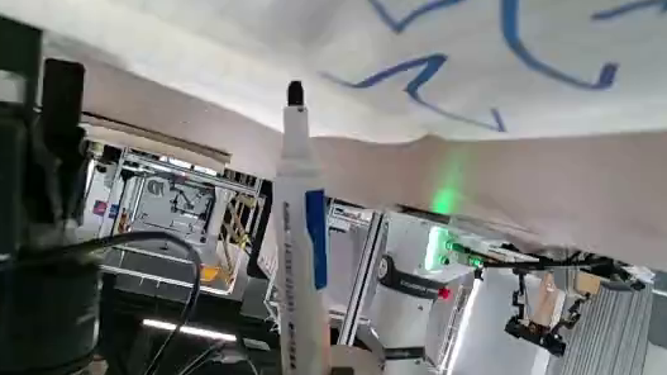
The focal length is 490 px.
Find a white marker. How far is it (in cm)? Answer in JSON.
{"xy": [299, 209], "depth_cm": 12.7}
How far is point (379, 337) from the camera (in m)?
0.87
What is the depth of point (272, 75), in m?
0.17
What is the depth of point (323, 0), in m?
0.10
